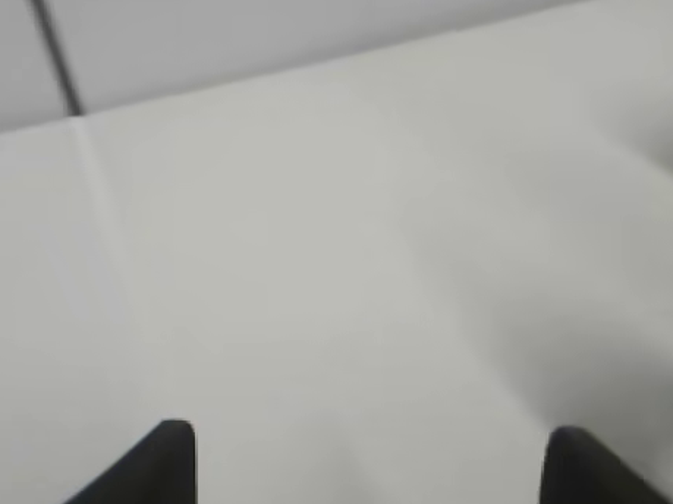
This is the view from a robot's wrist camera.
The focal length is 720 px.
how far behind the spot at column 522, row 356, depth-wise, is the spot at column 144, row 279? Tell me briefly.
Answer:
Depth difference is 2.0 inches.
Say which is more distant from the camera: the spot at column 619, row 100 or the spot at column 377, row 350. Tell me briefly.
Answer:
That would be the spot at column 619, row 100.
distance from camera to the spot at column 657, row 264? Tell me briefly.
Answer:
The depth is 12.0 inches.
does the camera sit more than 19 inches from the spot at column 109, row 283
True or false?
Answer:
false
At what distance from the camera does the spot at column 52, row 290 appear? Tell me briefly.
Answer:
Depth: 11.8 inches.
Now find how far the spot at column 619, row 100 is from the spot at column 109, row 283. Tell me briefly.
Answer:
It's about 12.3 inches.
